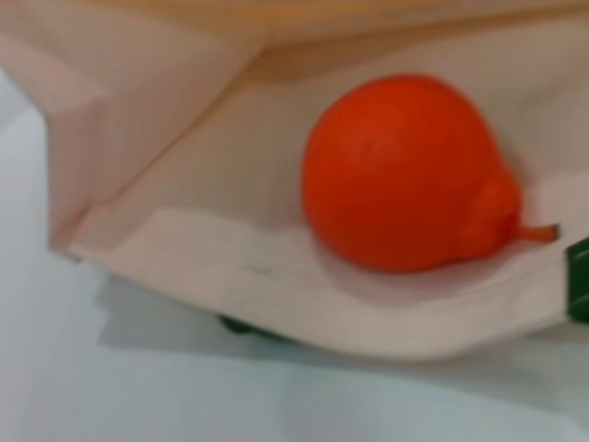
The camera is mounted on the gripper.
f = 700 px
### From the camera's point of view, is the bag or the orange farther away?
The bag.

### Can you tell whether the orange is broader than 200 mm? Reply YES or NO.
NO.

